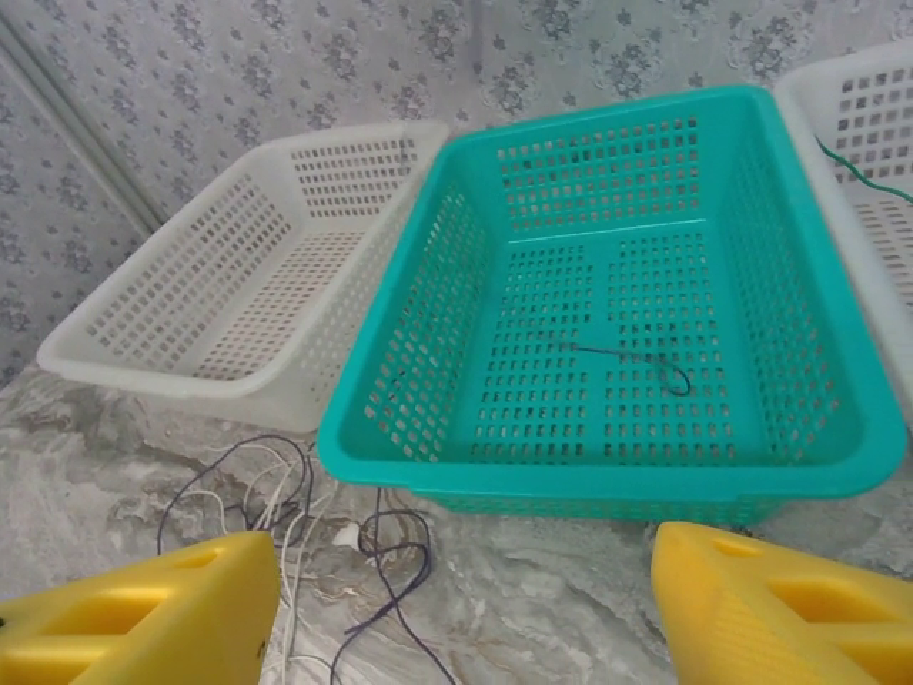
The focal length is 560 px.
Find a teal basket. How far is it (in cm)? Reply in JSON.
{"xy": [387, 387], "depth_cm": 34.1}
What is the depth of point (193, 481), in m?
0.45
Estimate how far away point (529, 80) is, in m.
0.55
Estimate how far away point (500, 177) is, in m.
0.50
